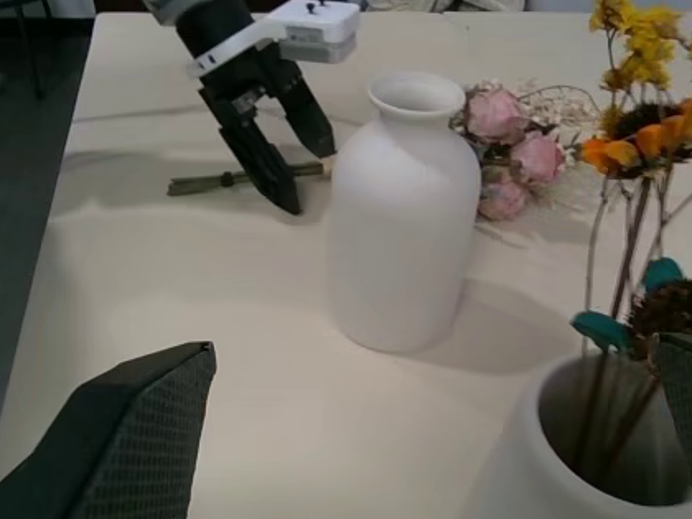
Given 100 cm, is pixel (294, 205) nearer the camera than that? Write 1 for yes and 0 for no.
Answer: 1
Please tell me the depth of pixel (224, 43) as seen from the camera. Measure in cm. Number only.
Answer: 40.8
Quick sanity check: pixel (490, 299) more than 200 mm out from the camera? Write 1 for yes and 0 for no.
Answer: 1
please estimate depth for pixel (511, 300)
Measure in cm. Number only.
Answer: 40.0
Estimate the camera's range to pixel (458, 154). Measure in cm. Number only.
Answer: 30.9
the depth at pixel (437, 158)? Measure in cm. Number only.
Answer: 30.4
